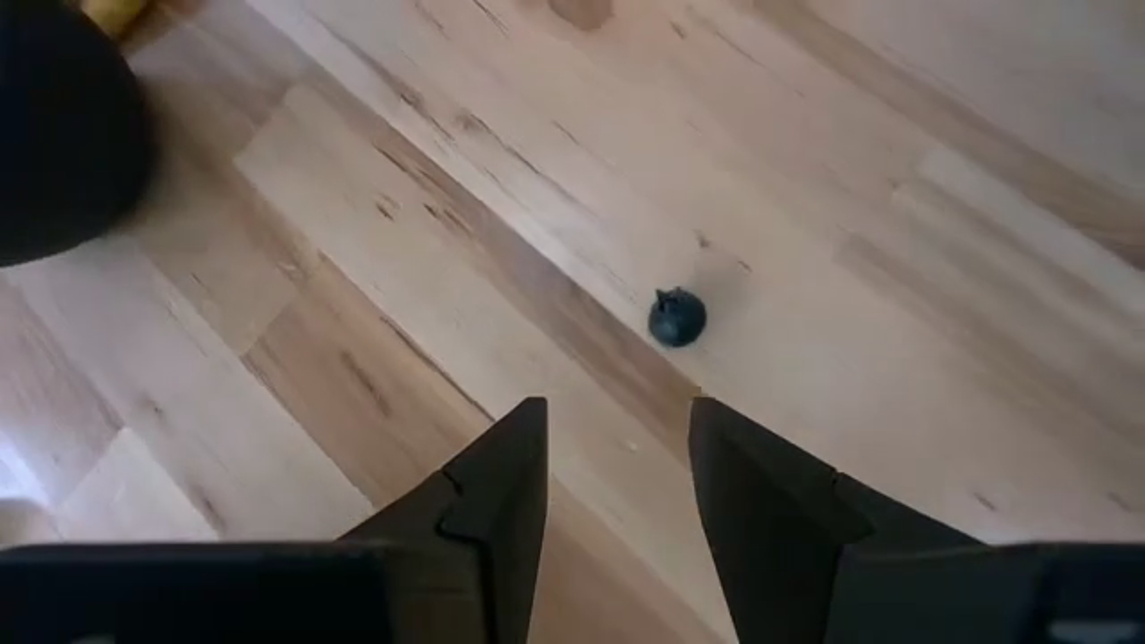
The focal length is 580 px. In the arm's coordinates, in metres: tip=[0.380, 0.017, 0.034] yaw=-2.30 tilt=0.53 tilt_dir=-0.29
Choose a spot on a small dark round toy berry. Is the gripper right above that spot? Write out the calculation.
Small dark round toy berry: at (677, 319)
Spot straight below the gripper: (657, 419)
Offset right in the image: about 0.007 m
Offset up in the image: about 0.025 m
Image right, in the arm's axes = (cos(yaw), sin(yaw)) = (cos(-2.30), sin(-2.30)) = (-0.666, -0.746)
Image up, in the arm's axes = (-sin(yaw), cos(yaw)) = (0.746, -0.666)
Move = offset right * image right + offset up * image up = 0.007 * (-0.666, -0.746) + 0.025 * (0.746, -0.666) = (0.014, -0.022) m
Goal = tip + move = (0.380, 0.017) + (0.014, -0.022) = (0.394, -0.005) m
Distance to move = sqrt(0.014^2 + (-0.022)^2) = 0.026 m
Lined up (within 0.02 m)? 0.026 >= 0.02, so no
